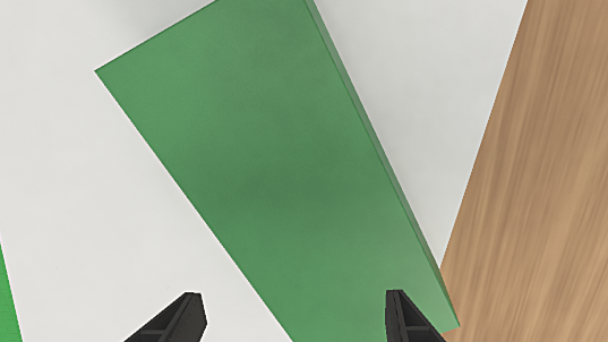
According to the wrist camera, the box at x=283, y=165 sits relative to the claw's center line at 20 mm up.
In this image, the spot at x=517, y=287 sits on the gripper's right.
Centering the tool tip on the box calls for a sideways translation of 14 mm left.
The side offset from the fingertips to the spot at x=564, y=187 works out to 175 mm right.
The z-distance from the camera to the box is 201 mm.
